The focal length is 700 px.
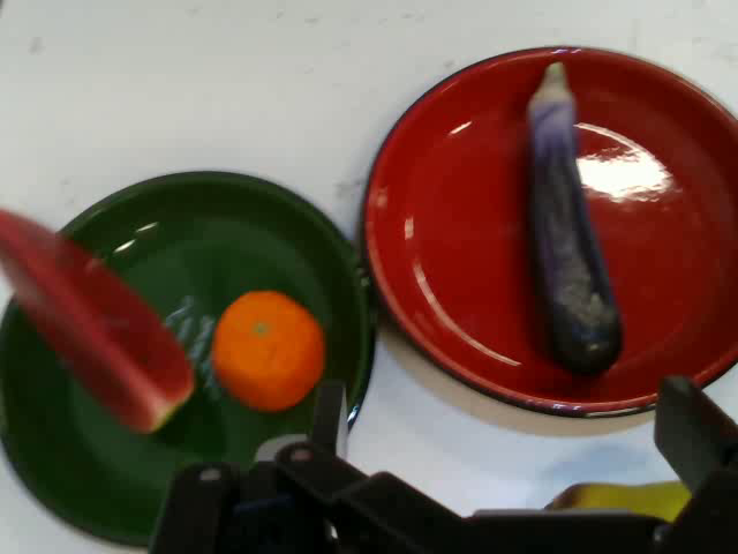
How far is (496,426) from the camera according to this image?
398 mm

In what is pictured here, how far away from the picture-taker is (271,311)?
1.274ft

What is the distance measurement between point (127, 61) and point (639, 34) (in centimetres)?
37.4

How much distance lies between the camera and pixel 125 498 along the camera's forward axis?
393 mm

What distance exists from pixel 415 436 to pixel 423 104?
8.11 inches

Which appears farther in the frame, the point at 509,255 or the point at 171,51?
the point at 171,51

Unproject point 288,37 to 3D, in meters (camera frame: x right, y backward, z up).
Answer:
(-0.061, -0.525, 0.179)

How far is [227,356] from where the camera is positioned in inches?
14.93

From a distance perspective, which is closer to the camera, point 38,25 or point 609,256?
point 609,256

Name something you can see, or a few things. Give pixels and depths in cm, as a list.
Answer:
- eggplant (570, 248): 39.6 cm
- slice (99, 323): 36.8 cm
- orange (268, 350): 37.9 cm
- green plate (173, 242): 45.7 cm
- red plate (461, 231): 44.6 cm

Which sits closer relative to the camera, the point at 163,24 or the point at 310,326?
the point at 310,326

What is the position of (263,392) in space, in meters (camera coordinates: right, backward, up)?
(-0.059, -0.385, -0.064)

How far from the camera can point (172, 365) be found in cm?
37.8

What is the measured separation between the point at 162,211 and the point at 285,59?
151 mm

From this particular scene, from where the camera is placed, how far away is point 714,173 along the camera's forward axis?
1.438ft

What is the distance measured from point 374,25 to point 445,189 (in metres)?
0.15

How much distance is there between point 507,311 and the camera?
423 millimetres

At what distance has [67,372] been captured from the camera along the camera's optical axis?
42.8cm
